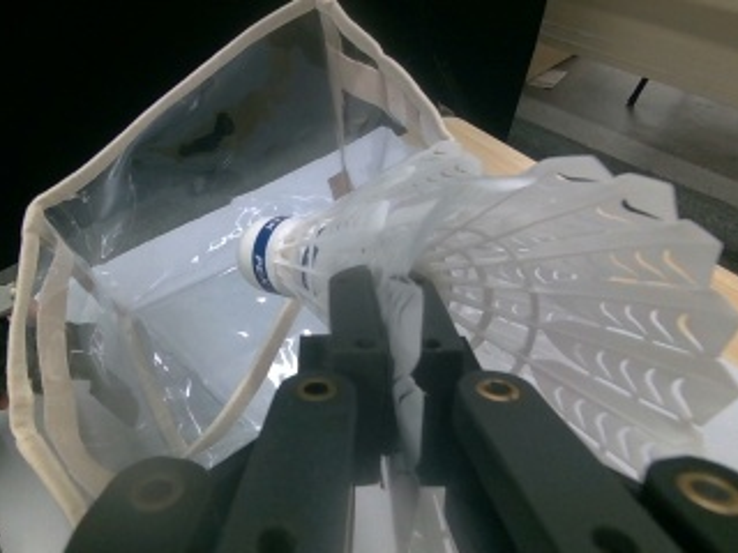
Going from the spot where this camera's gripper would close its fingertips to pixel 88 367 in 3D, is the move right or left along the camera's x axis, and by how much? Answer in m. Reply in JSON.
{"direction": "left", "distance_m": 0.184}

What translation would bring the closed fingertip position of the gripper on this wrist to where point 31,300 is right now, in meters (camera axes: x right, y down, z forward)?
(-0.171, 0.006, 0.128)

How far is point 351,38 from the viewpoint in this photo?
0.30m

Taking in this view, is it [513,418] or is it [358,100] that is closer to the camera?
[513,418]

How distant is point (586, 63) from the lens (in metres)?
2.03

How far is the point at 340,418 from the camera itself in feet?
0.21

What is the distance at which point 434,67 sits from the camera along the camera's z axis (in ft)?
3.81

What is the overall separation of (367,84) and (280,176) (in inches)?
8.84

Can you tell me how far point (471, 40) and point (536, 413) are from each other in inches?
48.81

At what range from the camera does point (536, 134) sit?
5.800 feet

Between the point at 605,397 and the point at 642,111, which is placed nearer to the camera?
the point at 605,397

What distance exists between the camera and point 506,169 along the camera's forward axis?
1.850 ft

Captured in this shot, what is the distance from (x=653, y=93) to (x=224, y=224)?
1.89m

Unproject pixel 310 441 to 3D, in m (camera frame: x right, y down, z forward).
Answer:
(-0.007, 0.020, 0.060)

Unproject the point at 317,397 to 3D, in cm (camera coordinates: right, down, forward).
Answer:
(-0.7, 1.7, 6.9)

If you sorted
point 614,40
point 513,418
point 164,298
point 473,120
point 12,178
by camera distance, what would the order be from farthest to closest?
point 614,40, point 473,120, point 12,178, point 164,298, point 513,418

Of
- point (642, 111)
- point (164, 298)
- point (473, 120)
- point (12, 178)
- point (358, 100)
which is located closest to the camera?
point (358, 100)

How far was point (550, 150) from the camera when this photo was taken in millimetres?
1707

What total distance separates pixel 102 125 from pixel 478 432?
1.19 meters

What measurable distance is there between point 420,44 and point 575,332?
3.539 feet

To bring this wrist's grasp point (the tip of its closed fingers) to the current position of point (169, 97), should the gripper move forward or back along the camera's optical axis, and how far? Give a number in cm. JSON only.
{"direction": "forward", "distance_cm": 16.2}

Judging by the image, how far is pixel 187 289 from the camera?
0.45m

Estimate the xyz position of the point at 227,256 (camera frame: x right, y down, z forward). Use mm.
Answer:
(-136, -19, 471)

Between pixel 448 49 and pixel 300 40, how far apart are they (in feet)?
2.94

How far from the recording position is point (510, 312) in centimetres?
16.3

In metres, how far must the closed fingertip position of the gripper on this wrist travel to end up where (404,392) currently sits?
0.03

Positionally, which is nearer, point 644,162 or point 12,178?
point 12,178
